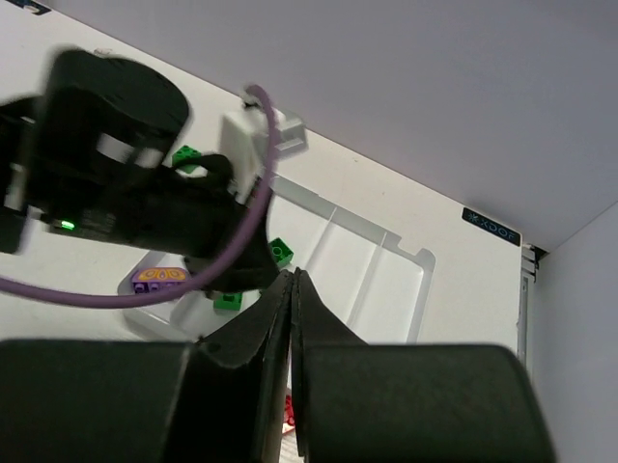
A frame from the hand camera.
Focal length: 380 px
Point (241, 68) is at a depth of sixty-six centimetres.
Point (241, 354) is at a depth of seven centimetres.
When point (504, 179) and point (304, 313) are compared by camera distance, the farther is point (504, 179).
